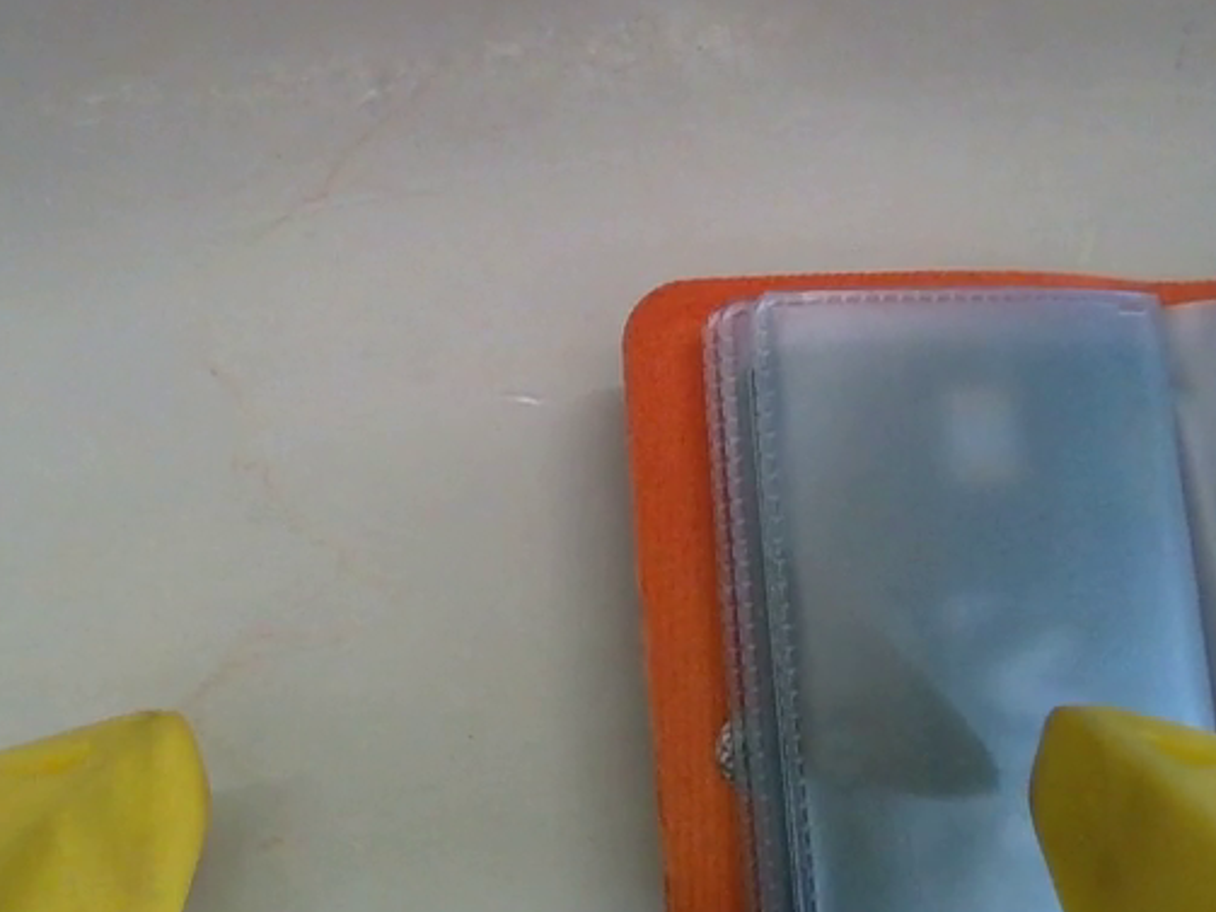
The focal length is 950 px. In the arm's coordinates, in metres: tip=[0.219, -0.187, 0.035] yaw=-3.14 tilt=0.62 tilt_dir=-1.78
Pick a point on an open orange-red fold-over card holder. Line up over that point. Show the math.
Open orange-red fold-over card holder: pixel (673, 625)
Where the gripper would land: (589, 722)
Error right in the picture ≈ 0.008 m
Error up in the picture ≈ 0.012 m
Picture right, in the arm's axes = (cos(yaw), sin(yaw)) = (cos(-3.14), sin(-3.14)) = (-1.000, -0.002)
Picture up, in the arm's axes = (-sin(yaw), cos(yaw)) = (0.002, -1.000)
Move = error right × picture right + error up × picture up = 0.008 × (-1.000, -0.002) + 0.012 × (0.002, -1.000) = (-0.008, -0.012) m
New position = tip + move = (0.219, -0.187) + (-0.008, -0.012) = (0.211, -0.199) m
Length of the move = √((-0.008)² + (-0.012)²) = 0.014 m
Lined up before the move (within 0.02 m)? 0.014 < 0.02, so yes
